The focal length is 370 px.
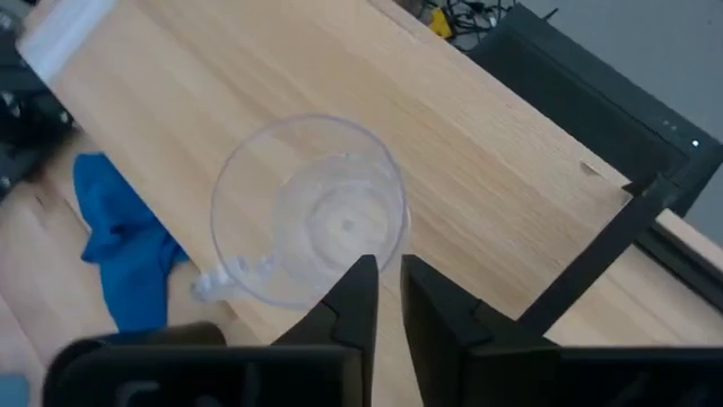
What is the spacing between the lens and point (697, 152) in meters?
0.632

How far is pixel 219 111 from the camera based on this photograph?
24.9 centimetres

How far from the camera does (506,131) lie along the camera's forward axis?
0.207 meters

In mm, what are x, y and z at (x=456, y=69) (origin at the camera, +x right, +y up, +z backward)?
(57, 82, -220)

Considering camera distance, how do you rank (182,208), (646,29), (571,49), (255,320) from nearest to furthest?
(255,320) → (182,208) → (571,49) → (646,29)

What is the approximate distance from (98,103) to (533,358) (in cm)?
32.5

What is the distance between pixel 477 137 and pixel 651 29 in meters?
1.416

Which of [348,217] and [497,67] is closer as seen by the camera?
[348,217]

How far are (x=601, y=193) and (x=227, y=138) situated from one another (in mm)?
225

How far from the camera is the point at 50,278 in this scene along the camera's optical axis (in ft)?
1.436

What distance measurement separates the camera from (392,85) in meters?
0.226

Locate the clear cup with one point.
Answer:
(311, 209)

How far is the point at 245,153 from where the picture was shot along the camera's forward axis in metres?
0.240

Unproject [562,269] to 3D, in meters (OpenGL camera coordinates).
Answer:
(0.104, -0.032, -0.189)

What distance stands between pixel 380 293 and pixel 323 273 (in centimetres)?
3.6

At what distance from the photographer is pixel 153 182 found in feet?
0.815

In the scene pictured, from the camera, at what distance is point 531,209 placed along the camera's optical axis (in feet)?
0.649

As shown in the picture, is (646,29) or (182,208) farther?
(646,29)
